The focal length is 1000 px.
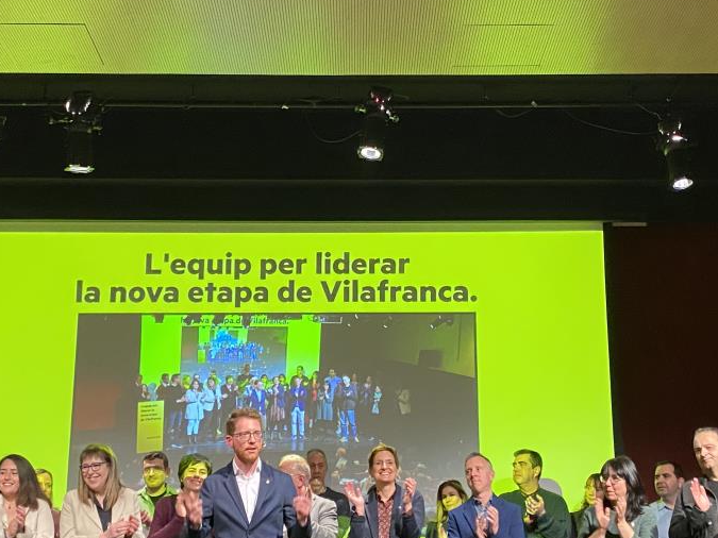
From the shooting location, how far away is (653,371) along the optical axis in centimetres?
779

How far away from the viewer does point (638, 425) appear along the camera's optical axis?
25.1ft

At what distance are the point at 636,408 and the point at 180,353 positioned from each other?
3.49 m

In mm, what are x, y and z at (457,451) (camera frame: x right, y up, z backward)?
(686, -1264, -6907)

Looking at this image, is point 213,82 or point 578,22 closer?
point 578,22

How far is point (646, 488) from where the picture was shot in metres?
7.47

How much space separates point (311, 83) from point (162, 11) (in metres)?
1.67

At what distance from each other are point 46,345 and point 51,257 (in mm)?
667

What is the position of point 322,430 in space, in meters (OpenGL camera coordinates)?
(-0.25, -1.12, -6.92)

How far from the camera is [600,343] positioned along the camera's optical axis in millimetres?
7140

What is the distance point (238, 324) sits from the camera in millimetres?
7193

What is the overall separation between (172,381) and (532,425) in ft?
8.35

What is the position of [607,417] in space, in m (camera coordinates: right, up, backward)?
(1.74, -1.04, -7.00)

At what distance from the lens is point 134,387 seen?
23.1 ft

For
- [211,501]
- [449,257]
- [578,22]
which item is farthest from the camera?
[449,257]

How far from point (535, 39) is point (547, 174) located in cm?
135

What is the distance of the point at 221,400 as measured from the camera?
276 inches

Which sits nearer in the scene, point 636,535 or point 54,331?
point 636,535

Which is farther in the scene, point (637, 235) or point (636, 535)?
point (637, 235)

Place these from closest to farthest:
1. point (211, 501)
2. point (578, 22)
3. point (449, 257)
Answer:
point (211, 501) < point (578, 22) < point (449, 257)

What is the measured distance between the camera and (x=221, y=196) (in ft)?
25.1

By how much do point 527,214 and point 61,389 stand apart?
3.64 metres

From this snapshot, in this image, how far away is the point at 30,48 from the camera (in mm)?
6627
